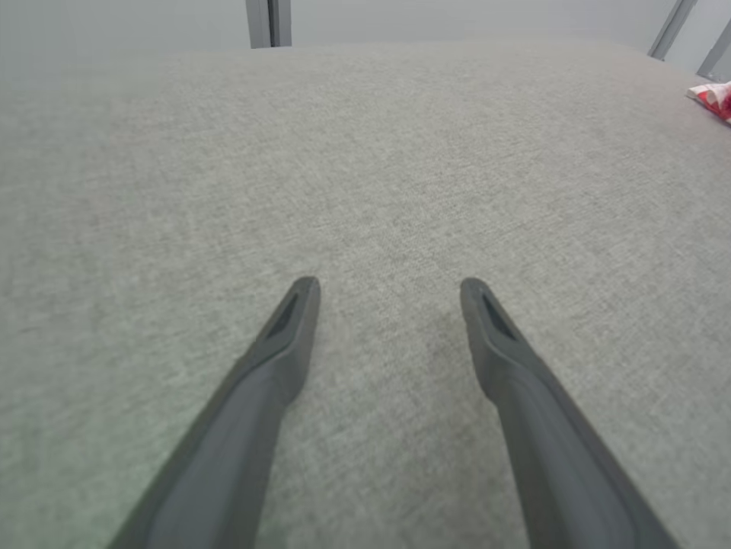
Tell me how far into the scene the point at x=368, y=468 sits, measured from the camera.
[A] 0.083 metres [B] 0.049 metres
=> [A]
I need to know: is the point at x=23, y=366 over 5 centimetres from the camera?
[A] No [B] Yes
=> [B]
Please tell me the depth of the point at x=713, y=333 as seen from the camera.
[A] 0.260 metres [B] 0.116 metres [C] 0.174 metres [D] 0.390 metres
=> [B]
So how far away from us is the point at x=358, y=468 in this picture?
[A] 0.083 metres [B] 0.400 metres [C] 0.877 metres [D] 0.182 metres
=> [A]
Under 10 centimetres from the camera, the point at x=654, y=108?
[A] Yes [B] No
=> [B]
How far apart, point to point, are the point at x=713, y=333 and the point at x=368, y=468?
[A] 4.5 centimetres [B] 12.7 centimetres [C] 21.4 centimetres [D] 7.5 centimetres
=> [B]
